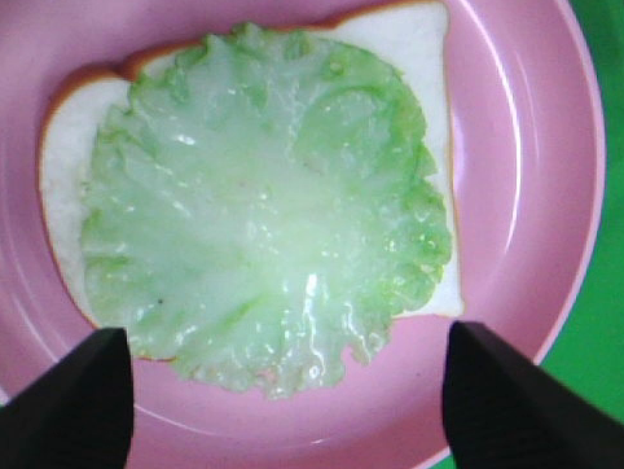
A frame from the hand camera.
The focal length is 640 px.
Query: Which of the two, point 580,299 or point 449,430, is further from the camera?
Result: point 580,299
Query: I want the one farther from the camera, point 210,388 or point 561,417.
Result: point 210,388
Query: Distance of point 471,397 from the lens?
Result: 10.9 centimetres
